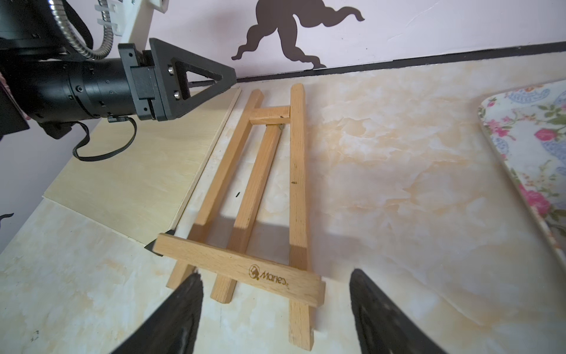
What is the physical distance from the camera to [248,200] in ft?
0.839

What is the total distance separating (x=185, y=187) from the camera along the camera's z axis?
12.72 inches

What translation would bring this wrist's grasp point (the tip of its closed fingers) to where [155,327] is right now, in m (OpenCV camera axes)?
(-0.040, -0.002, -0.030)

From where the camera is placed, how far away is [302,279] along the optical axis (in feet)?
0.520

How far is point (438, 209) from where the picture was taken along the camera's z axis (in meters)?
0.191

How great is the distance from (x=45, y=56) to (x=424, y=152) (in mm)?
395

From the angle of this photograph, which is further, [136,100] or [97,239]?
[97,239]

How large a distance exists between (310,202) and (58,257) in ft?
1.515

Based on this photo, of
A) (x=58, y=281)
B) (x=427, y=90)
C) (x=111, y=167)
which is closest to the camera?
(x=427, y=90)

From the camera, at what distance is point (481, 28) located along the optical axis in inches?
10.46

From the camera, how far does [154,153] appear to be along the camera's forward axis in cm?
40.1

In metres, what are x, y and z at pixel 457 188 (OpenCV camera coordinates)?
(0.177, 0.017, 0.192)

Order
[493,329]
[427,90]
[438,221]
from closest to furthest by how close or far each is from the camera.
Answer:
[493,329] → [438,221] → [427,90]

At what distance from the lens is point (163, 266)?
0.882 feet

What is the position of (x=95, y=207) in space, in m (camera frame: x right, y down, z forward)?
(-0.350, 0.068, 0.385)

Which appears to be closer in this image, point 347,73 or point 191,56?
point 191,56

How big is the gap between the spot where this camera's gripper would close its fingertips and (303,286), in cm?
7.4

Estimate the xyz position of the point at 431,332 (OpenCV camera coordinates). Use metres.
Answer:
(0.121, 0.118, 0.155)

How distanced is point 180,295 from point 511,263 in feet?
0.785

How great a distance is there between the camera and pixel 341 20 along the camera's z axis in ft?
1.014

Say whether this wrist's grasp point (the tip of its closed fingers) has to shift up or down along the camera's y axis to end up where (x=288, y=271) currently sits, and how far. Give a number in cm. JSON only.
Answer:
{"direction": "down", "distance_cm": 2.8}

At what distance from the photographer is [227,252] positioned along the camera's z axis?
0.636ft

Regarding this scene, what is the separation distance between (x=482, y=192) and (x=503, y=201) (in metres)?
0.015

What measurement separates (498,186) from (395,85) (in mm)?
158

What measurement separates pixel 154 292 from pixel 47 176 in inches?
21.82

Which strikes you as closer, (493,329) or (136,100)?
(493,329)

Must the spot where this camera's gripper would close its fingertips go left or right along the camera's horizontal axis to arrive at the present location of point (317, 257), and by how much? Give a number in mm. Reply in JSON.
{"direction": "right", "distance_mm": 43}
